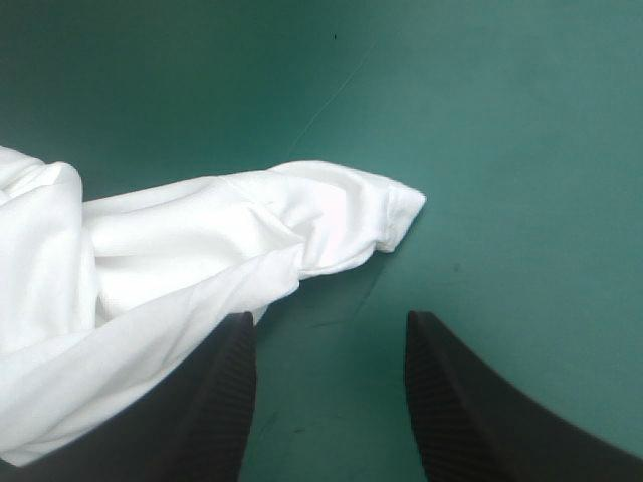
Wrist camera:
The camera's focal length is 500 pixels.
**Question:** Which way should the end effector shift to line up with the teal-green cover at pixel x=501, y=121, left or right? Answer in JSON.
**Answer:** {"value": "right"}

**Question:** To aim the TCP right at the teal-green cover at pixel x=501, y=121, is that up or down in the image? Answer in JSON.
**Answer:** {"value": "up"}

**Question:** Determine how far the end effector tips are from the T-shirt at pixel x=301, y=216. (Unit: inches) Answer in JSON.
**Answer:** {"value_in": 4.2}

